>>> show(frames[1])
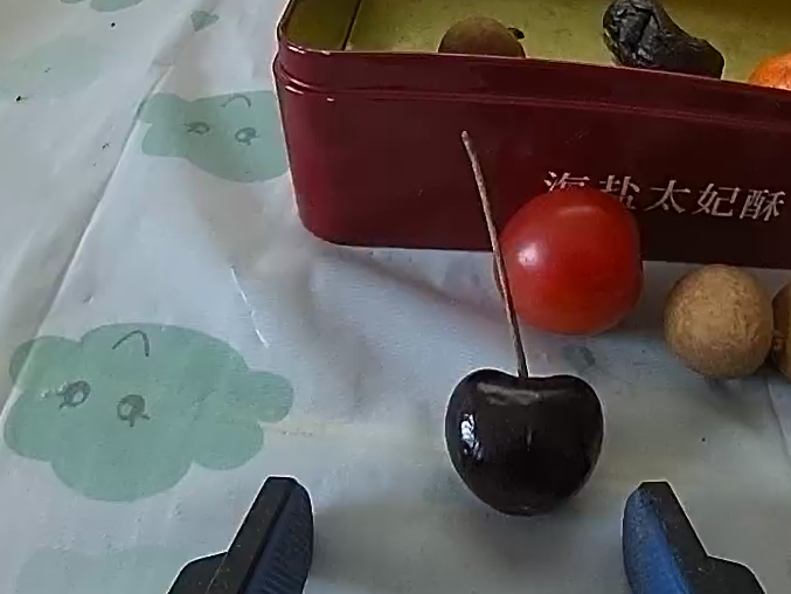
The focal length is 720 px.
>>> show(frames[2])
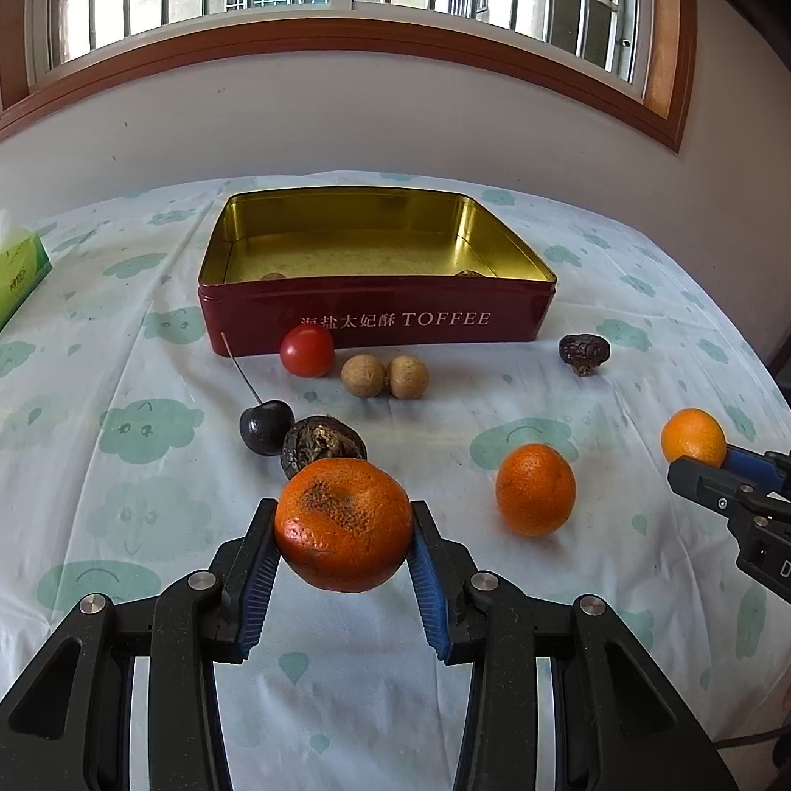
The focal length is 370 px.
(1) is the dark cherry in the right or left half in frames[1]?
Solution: Right.
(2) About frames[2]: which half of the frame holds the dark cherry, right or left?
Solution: Left.
